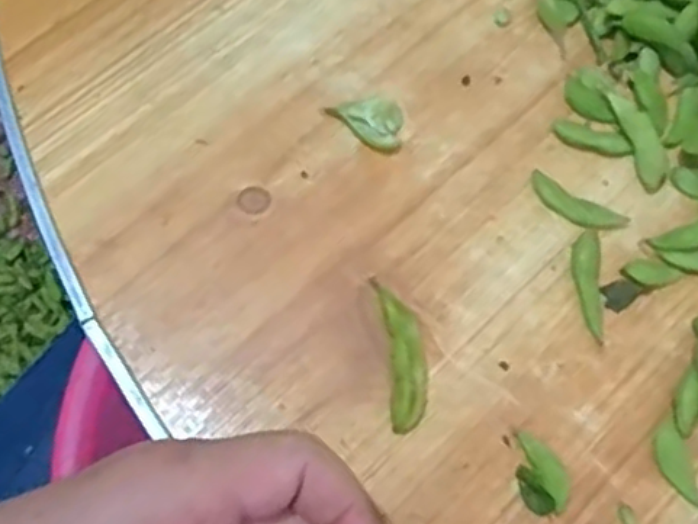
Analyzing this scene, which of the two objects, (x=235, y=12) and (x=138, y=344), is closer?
(x=138, y=344)

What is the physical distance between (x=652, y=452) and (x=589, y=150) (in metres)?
0.121

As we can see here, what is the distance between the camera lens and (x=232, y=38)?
1.190ft

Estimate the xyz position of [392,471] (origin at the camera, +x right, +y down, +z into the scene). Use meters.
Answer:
(0.015, 0.073, 0.304)

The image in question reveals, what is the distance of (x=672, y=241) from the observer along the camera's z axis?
0.331 metres

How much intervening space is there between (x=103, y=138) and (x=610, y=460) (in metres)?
0.232

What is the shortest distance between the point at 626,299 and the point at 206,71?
196 millimetres

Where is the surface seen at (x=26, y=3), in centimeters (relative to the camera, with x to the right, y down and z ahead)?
(-14.3, -11.4, 36.5)

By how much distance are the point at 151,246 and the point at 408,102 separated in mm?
122

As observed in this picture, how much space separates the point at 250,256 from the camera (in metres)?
0.329

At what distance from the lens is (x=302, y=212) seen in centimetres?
33.7

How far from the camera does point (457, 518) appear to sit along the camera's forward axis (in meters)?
0.299

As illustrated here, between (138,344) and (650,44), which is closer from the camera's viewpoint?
(138,344)

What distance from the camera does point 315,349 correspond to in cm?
31.7

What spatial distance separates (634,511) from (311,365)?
0.407 ft

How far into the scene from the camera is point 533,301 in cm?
32.6

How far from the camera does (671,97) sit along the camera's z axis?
357 millimetres

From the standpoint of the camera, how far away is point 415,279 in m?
0.328

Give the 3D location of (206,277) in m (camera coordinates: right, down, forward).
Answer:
(-0.055, 0.006, 0.325)

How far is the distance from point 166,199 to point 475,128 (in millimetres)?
131

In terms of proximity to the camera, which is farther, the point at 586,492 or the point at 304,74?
the point at 304,74
